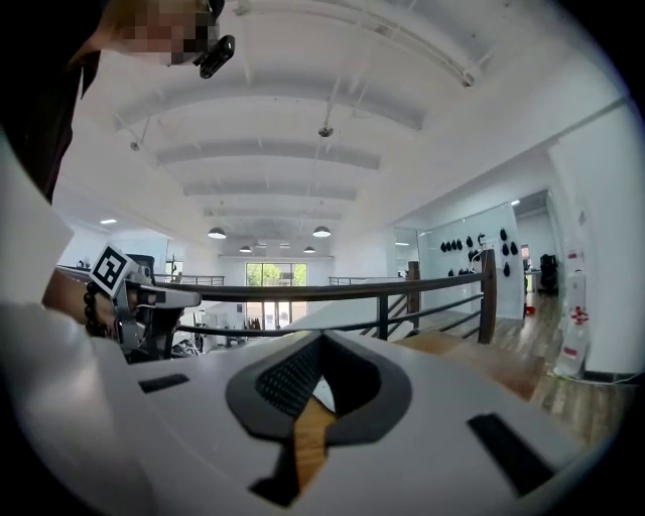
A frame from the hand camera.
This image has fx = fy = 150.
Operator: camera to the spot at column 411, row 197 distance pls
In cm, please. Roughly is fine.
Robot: Its depth is about 239 cm.
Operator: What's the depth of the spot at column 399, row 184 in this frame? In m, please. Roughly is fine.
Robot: About 2.68 m.
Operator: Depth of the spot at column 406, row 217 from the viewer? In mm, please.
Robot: Estimated at 2682 mm.
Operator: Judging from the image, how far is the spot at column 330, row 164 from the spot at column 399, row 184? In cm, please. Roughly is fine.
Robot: Straight line: 168 cm.
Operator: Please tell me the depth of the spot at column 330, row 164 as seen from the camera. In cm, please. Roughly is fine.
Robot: I'd say 333 cm.
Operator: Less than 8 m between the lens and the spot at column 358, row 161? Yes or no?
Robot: yes
